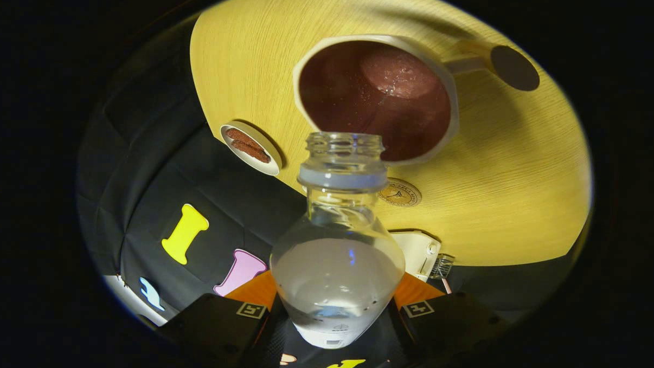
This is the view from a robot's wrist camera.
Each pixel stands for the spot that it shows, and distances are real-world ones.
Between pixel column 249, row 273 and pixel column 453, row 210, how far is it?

736 millimeters.

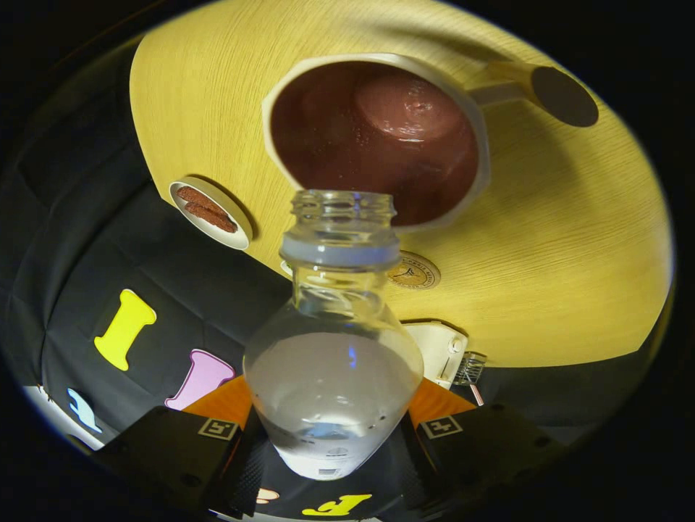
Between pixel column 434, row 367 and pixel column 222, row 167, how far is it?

516 millimeters.

